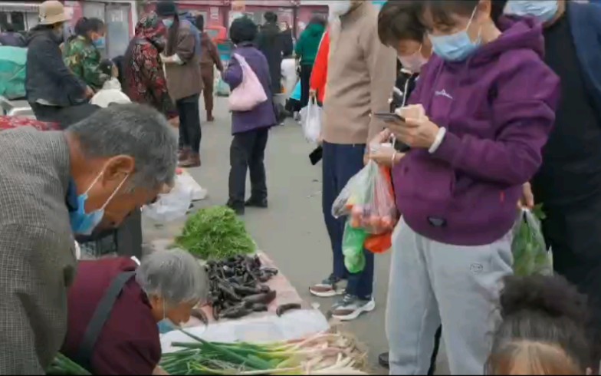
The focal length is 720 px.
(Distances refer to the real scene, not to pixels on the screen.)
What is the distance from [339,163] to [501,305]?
1798 millimetres

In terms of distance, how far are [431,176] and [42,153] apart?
99 centimetres

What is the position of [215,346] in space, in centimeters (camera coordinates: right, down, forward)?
(-27, 50, 225)

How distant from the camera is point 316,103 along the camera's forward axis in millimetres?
4555

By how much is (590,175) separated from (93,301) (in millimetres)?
1628

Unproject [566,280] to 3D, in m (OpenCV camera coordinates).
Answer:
(0.89, 0.31, 2.40)

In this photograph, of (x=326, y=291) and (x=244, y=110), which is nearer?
(x=326, y=291)

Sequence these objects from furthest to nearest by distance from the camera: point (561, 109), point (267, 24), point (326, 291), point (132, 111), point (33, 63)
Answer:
point (267, 24)
point (33, 63)
point (326, 291)
point (561, 109)
point (132, 111)

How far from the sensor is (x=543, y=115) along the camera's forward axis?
1775 mm

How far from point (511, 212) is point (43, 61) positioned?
162 inches

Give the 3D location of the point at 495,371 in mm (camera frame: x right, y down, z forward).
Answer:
(267, 251, 980)

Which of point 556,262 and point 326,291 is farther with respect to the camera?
point 326,291

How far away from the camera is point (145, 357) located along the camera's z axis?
1909mm

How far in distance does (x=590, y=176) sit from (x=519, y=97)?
0.75 meters

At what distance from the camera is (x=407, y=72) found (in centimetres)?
316

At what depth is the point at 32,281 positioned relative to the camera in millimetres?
1658

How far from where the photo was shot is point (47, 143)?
5.67ft

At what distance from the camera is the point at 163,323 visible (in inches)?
116

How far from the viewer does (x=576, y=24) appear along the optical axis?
2.27 metres

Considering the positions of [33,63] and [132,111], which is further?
[33,63]

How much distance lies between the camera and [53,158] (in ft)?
5.61

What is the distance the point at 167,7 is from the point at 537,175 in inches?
206

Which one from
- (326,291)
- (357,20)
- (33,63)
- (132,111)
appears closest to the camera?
(132,111)
